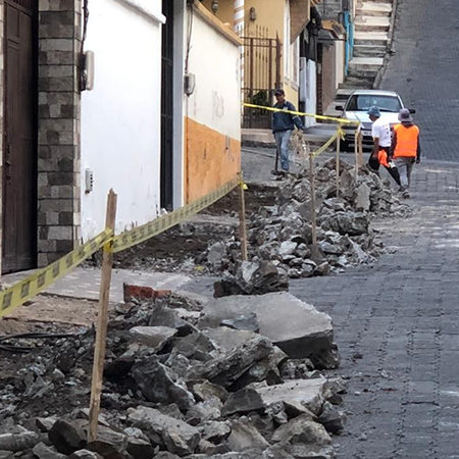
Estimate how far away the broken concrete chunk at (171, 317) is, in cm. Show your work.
Endpoints: (149, 315), (194, 330)
Physical size ≈ 29.5 cm
Apparent size = √((194 − 149)² + (330 − 315)²) = 47 px
Focal length ≈ 2500 px
Distance = focal length × physical size ÷ apparent size = 2500 × 29.5 ÷ 47 = 1569.1 cm
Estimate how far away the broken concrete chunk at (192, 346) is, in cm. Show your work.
Endpoints: (173, 341), (217, 350)
Physical size ≈ 26.8 cm
Apparent size = √((217 − 173)² + (350 − 341)²) = 45 px
Distance = focal length × physical size ÷ apparent size = 2500 × 26.8 ÷ 45 = 1488.9 cm
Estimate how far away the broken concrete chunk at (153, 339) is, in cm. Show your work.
Endpoints: (129, 331), (176, 332)
Physical size ≈ 29.0 cm
Apparent size = √((176 − 129)² + (332 − 331)²) = 47 px
Distance = focal length × physical size ÷ apparent size = 2500 × 29.0 ÷ 47 = 1542.6 cm
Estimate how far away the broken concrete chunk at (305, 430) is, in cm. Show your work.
Endpoints: (271, 436), (331, 438)
Physical size ≈ 30.3 cm
Apparent size = √((331 − 271)² + (438 − 436)²) = 60 px
Distance = focal length × physical size ÷ apparent size = 2500 × 30.3 ÷ 60 = 1262.5 cm
